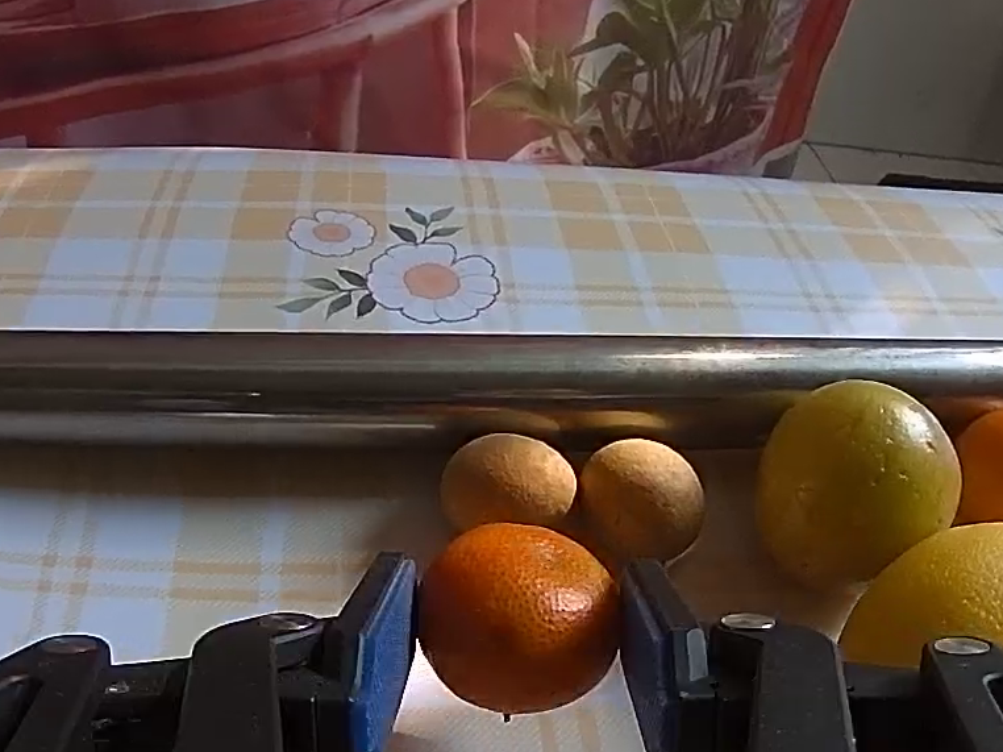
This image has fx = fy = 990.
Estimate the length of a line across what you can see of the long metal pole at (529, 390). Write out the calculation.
True span ≈ 2.3 cm
Edges: (529, 432), (530, 336)
Span in pixels = √((530 − 529)² + (432 − 336)²) = 96 px
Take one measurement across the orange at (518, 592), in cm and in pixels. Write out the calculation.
True span ≈ 2.9 cm
Edges: (518, 523), (518, 713)
Span in pixels = 713 − 523 = 190 px
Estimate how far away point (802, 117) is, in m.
1.024
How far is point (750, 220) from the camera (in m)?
0.343
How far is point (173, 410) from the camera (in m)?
0.211
